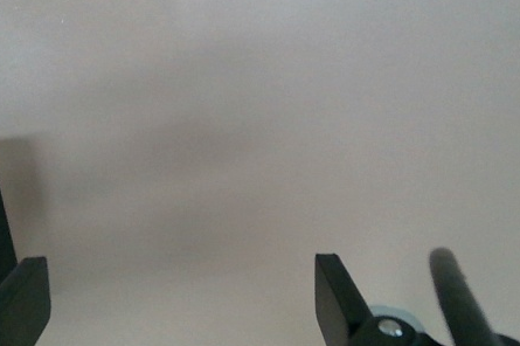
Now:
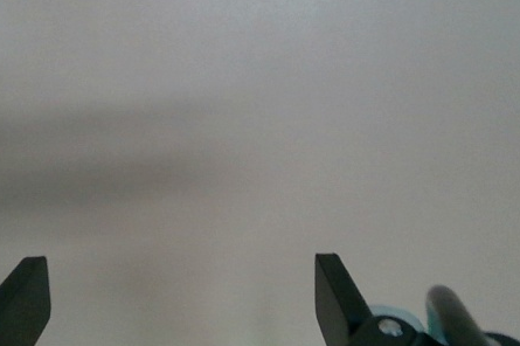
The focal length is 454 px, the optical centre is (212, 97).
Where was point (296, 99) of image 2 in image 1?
[418, 94]
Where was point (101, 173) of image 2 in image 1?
[222, 205]
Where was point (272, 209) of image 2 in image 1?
[410, 213]
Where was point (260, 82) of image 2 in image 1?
[374, 83]
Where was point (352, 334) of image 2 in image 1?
on the gripper
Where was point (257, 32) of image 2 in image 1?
[363, 30]
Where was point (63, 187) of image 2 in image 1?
[187, 225]
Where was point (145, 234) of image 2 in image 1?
[278, 258]
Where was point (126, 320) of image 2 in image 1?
[274, 343]
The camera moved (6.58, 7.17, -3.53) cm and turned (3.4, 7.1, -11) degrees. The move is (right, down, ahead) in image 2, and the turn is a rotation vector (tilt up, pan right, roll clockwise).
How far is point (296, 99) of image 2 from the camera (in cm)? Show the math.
Same point in image 1: (418, 94)
Lens distortion: small
Without the rotation = (418, 94) rotated by (-3.4, -7.1, 11) degrees = (349, 153)
Disparity in y = 153 - 99 = 54 px
Pixels from centre = 153 - 97 = 56 px
Depth = (focal length · move down - pixels from centre · move ahead) / disparity = (454 · 7.17 - 56 · (-3.53)) / 54 = (3255.18 - (-197.68)) / 54 = 3452.86 / 54 = 63.9 cm
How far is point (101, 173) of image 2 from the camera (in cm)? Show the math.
Same point in image 1: (222, 205)
Lens distortion: small
Without the rotation = (222, 205) rotated by (-3.4, -7.1, 11) degrees = (142, 229)
Disparity in y = 229 - 173 = 56 px
Pixels from centre = 229 - 97 = 132 px
Depth = (focal length · move down - pixels from centre · move ahead) / disparity = (454 · 7.17 - 132 · (-3.53)) / 56 = (3255.18 - (-465.96)) / 56 = 3721.14 / 56 = 66.4 cm
